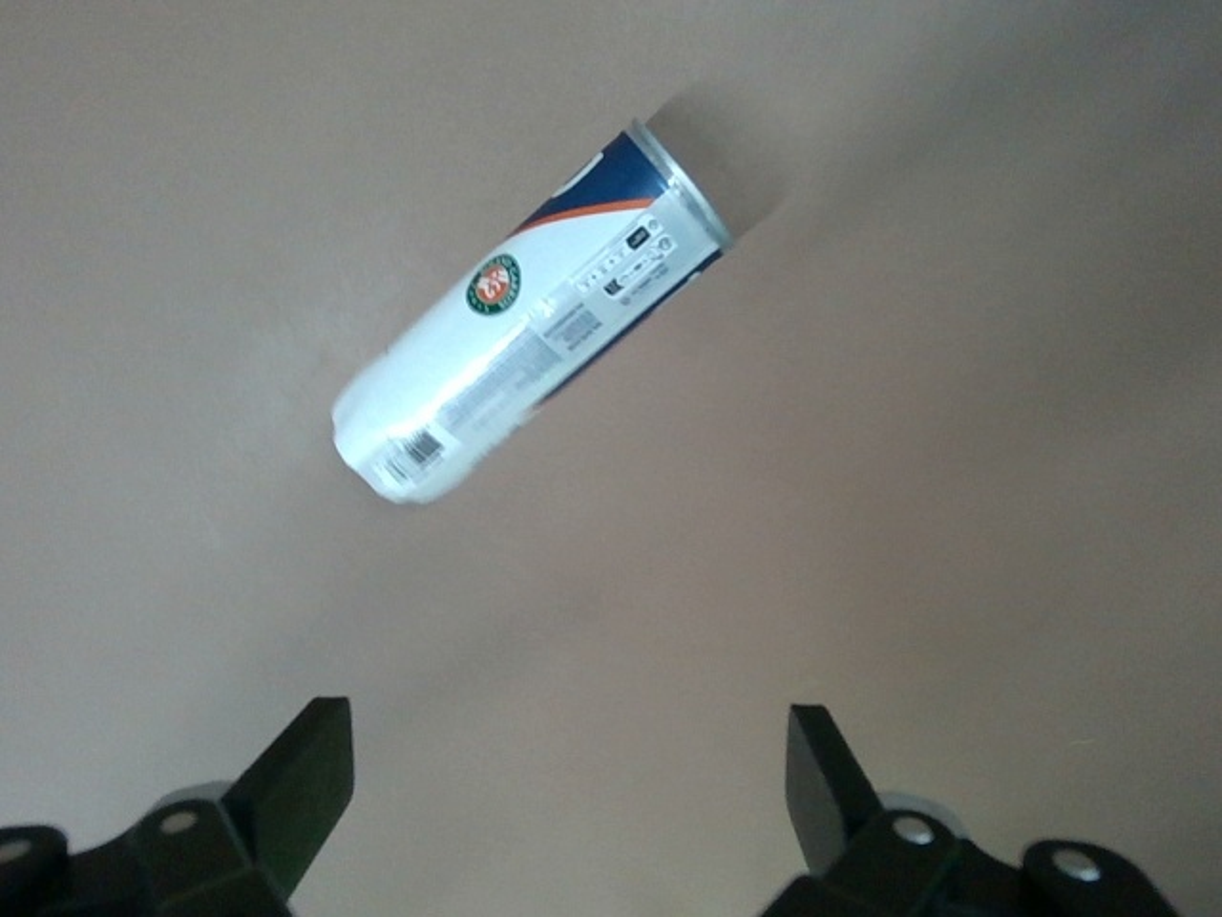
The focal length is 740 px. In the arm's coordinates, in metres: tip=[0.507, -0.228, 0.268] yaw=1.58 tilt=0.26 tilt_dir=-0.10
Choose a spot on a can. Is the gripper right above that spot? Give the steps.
Can: at (631, 228)
Where the gripper would land: (611, 409)
Offset right in the image ≈ 0.014 m
Offset up in the image ≈ 0.103 m
Image right, in the arm's axes = (cos(yaw), sin(yaw)) = (cos(1.58), sin(1.58)) = (-0.009, 1.000)
Image up, in the arm's axes = (-sin(yaw), cos(yaw)) = (-1.000, -0.009)
Move = offset right × image right + offset up × image up = 0.014 × (-0.009, 1.000) + 0.103 × (-1.000, -0.009) = (-0.103, 0.013) m
Goal = tip + move = (0.507, -0.228) + (-0.103, 0.013) = (0.404, -0.215) m
Distance to move = √((-0.103)² + 0.013²) = 0.104 m
Lined up (within 0.02 m)? 0.104 ≥ 0.02, so no
